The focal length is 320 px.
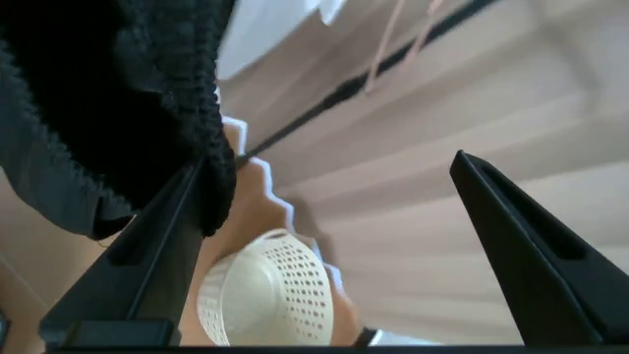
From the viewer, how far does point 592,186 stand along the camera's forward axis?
586 mm

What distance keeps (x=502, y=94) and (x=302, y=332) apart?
3.141 feet

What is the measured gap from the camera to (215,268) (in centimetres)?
110.3

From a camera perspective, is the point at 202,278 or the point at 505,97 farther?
the point at 202,278

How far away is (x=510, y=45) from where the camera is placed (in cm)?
58.6

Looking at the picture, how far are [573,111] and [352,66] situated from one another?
0.470 meters

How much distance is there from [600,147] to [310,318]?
945 mm

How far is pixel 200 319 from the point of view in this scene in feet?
3.407

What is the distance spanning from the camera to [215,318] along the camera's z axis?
852mm

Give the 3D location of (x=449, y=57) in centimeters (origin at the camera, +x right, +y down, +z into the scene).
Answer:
(28.8, -24.5, 65.9)

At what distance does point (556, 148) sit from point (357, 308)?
1065 mm

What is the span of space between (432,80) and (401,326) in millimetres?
977

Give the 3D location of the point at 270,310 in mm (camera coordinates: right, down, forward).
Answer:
(-157, 532, 1263)

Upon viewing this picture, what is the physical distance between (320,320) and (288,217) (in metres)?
0.467

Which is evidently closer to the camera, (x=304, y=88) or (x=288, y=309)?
(x=304, y=88)

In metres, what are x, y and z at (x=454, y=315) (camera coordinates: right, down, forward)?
(0.461, 0.446, 1.014)

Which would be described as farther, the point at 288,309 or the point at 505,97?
the point at 288,309

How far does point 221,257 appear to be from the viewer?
47.69 inches

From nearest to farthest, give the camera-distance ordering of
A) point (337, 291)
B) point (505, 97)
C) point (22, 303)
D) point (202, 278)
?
point (505, 97), point (22, 303), point (202, 278), point (337, 291)

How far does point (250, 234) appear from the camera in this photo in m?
1.310

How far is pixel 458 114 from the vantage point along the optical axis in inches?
27.64

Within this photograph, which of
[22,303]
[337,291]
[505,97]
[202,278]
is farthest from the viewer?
[337,291]

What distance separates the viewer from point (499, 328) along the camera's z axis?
91.3 cm
